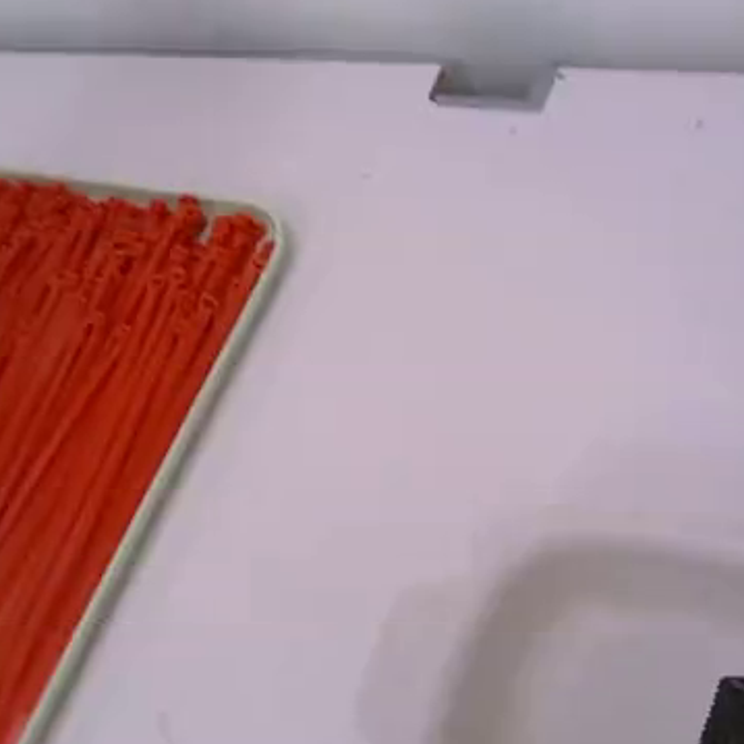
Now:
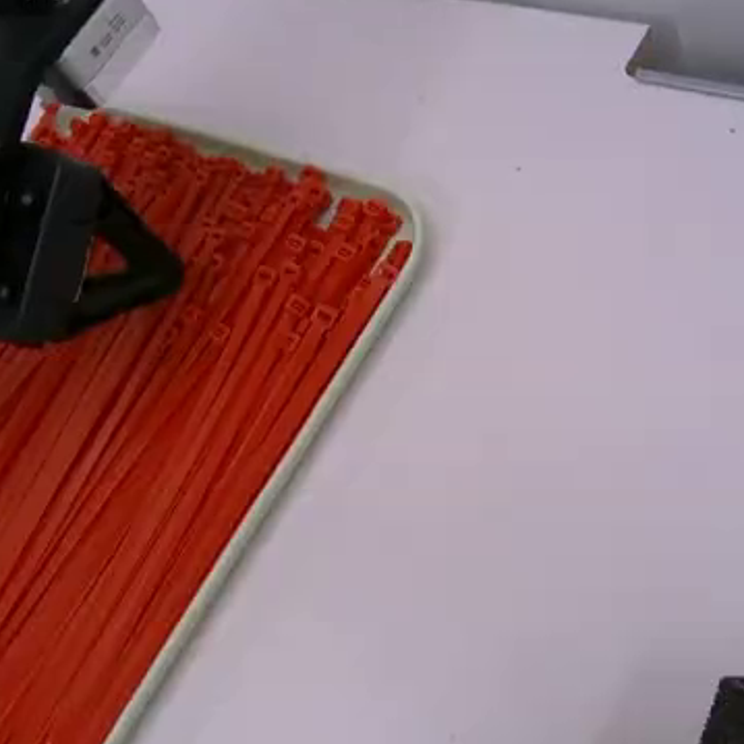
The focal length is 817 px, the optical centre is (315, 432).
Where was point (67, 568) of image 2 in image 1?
[5, 544]
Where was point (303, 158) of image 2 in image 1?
[179, 190]
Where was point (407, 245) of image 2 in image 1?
[272, 244]
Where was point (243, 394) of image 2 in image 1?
[147, 376]
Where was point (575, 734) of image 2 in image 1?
[445, 586]
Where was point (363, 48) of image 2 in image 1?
[221, 104]
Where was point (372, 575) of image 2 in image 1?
[270, 499]
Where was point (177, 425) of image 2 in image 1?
[93, 411]
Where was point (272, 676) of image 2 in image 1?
[195, 596]
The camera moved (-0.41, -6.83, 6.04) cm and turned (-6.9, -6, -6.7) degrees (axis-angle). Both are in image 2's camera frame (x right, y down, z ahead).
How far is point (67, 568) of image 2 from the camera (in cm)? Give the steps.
Same point in image 1: (5, 544)
Lens distortion: small
Corrected for the turn = (5, 544) rotated by (6.9, 6, 6.7) degrees = (96, 413)
Disparity in y = 413 - 568 = -155 px
Pixels from centre = 413 - 432 = -19 px
Depth = (focal length · move down - pixels from centre · move ahead) / disparity = (817 · (-6.83) - (-19) · 6.04) / (-155) = (-5580.11 - (-114.76)) / (-155) = -5465.35 / (-155) = 35.3 cm
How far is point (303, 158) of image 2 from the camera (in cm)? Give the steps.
Same point in image 1: (179, 190)
Lens distortion: small
Corrected for the turn = (179, 190) rotated by (6.9, 6, 6.7) degrees = (297, 72)
Disparity in y = 72 - 158 = -86 px
Pixels from centre = 72 - 432 = -360 px
Depth = (focal length · move down - pixels from centre · move ahead) / disparity = (817 · (-6.83) - (-360) · 6.04) / (-86) = (-5580.11 - (-2174.4)) / (-86) = -3405.71 / (-86) = 39.6 cm
